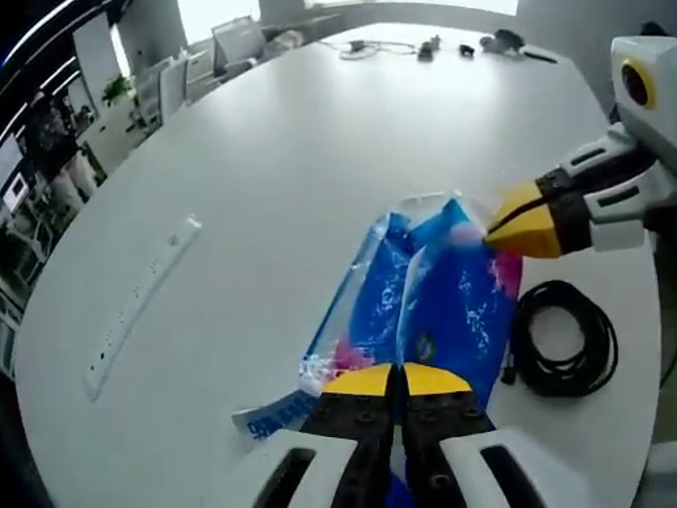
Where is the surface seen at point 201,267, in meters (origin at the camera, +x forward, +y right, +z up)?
(0.303, -0.165, -0.016)

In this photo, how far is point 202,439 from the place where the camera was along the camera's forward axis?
18.8 centimetres

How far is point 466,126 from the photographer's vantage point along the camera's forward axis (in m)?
0.382

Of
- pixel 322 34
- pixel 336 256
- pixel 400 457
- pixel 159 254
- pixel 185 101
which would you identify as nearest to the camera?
pixel 400 457

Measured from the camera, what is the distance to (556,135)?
344mm

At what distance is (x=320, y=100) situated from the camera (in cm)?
51.9

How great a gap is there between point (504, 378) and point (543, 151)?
359 mm

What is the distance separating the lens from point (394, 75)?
564 mm

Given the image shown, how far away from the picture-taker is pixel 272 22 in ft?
6.309

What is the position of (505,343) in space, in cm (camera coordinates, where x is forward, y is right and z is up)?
(13.0, 9.2, -5.2)

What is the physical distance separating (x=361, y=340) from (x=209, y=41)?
3.571 meters

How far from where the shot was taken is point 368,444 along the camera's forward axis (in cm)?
6.3

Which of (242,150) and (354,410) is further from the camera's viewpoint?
(242,150)

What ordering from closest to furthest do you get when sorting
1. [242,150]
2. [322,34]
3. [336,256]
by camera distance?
[336,256], [242,150], [322,34]

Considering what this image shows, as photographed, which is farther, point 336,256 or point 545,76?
point 545,76

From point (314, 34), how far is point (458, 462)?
7.097ft

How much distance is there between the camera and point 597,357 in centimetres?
14.7

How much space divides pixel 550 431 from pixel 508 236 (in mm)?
164

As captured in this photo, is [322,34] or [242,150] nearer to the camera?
[242,150]

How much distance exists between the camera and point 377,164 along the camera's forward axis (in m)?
0.351

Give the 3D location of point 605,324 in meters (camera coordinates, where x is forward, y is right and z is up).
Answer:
(0.158, 0.236, -0.068)

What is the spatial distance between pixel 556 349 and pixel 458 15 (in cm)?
201.0

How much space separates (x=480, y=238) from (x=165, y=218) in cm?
43.1
